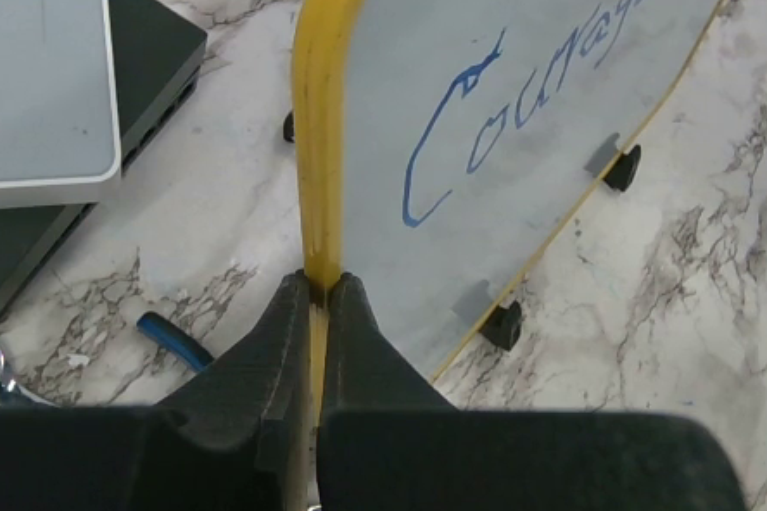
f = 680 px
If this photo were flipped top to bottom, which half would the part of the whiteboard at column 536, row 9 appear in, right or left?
Right
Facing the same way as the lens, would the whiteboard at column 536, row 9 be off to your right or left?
Right
